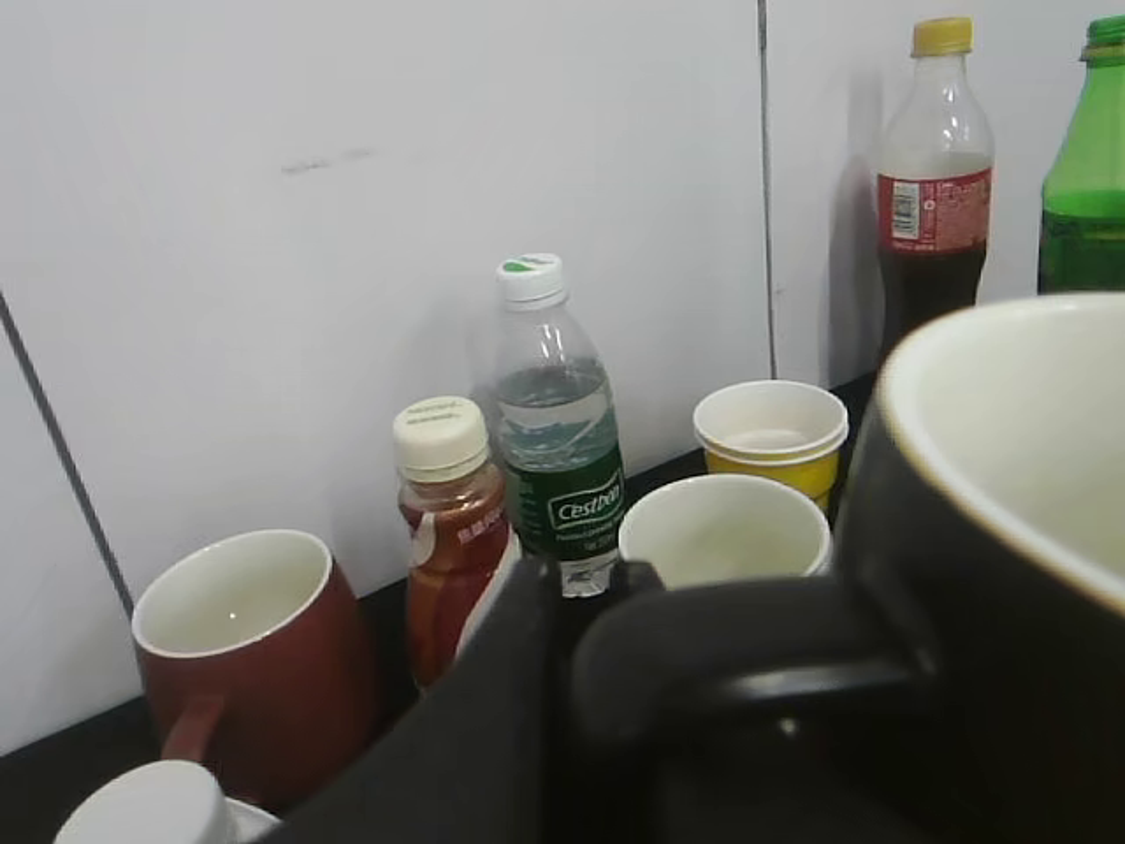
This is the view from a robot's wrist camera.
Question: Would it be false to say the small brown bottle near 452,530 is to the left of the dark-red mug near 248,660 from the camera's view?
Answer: Yes.

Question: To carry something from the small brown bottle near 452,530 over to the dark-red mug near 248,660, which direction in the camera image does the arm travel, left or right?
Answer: Left.

